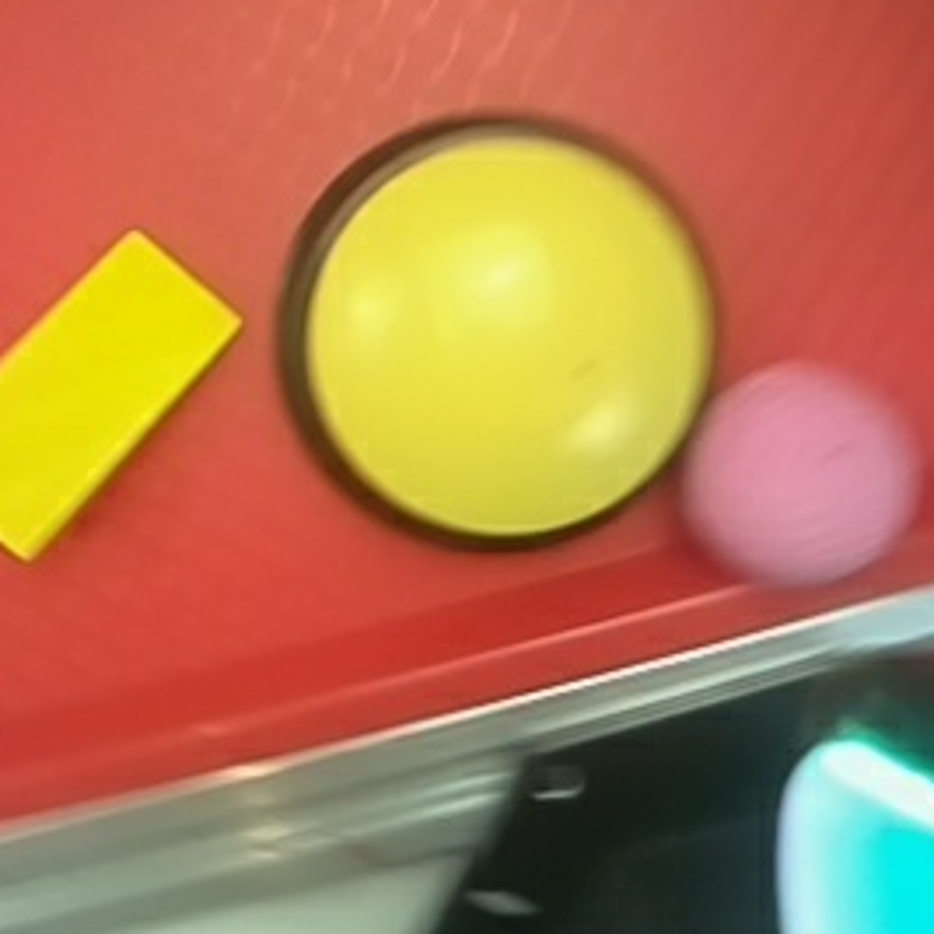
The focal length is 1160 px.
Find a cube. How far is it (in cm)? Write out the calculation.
Location: (78, 393)
Opposite edges: (18, 340), (134, 446)
Apparent size = √((134 - 18)² + (446 - 340)²) = 157 px
Actual size ≈ 3.1 cm
Depth = focal length × actual size / apparent size = 1160 × 3.1 / 157 = 22.9 cm
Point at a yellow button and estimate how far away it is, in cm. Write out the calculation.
Location: (505, 334)
Opposite edges: (498, 120), (498, 547)
Apparent size = 547 - 120 = 427 px
Actual size ≈ 7.9 cm
Depth = focal length × actual size / apparent size = 1160 × 7.9 / 427 = 21.5 cm
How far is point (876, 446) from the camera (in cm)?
20.9
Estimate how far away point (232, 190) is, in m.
0.238
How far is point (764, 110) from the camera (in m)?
0.234
